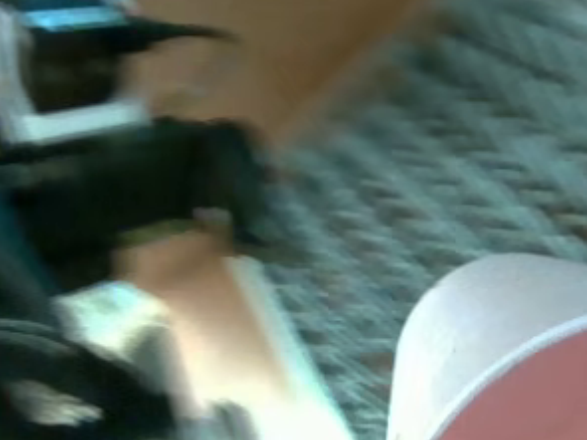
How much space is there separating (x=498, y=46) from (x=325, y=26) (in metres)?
0.220

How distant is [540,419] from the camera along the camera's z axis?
14.7cm

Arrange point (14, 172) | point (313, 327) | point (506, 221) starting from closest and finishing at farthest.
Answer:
point (14, 172) → point (506, 221) → point (313, 327)

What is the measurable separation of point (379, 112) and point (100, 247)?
59.2 centimetres

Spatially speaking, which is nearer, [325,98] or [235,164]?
[235,164]

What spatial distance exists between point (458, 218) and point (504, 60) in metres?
0.208

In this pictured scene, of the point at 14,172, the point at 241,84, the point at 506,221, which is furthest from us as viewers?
the point at 241,84

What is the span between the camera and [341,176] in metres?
0.856

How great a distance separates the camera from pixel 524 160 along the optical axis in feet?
2.180

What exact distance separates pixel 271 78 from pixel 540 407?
28.94 inches

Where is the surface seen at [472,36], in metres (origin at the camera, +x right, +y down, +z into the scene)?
(0.221, -0.225, 0.784)

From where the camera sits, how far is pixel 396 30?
2.820 ft

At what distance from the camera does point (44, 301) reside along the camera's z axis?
0.250 m

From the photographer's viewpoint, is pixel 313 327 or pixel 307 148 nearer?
pixel 313 327

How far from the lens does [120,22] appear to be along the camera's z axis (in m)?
0.276

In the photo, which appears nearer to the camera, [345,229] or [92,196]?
[92,196]

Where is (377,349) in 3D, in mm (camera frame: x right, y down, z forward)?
(86, 132, 649)

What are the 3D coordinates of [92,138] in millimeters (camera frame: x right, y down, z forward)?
(-87, -35, 302)

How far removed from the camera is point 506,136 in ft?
2.290

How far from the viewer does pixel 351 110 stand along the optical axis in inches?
33.86

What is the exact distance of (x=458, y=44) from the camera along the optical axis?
2.600 feet

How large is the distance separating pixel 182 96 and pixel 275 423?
0.403 m

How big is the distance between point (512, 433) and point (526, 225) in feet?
1.639
